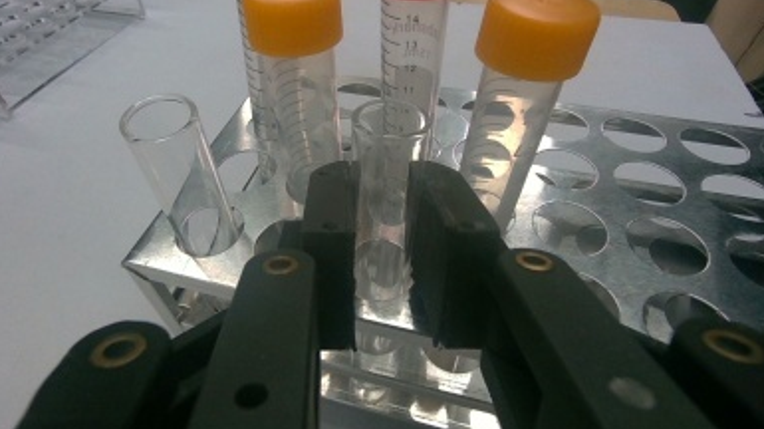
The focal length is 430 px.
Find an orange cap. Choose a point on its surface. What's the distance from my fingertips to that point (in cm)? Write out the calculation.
Where the fingertips would meet: pixel (384, 227), depth ≈ 11.2 cm
Orange cap: pixel (538, 26), depth ≈ 7.5 cm
Ahead = object depth − fingertip depth = 7.5 − 11.2 = -3.7 cm
Right of the fingertips ≈ 2.4 cm
Down from the fingertips ≈ -3.7 cm
Straight-line distance = √(ahead² + right² + down²) = √((-3.7)² + 2.4² + (-3.7)²) = 5.8 cm
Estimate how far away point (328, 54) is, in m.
0.095
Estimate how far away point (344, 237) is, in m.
0.076
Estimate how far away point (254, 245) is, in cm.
11.4
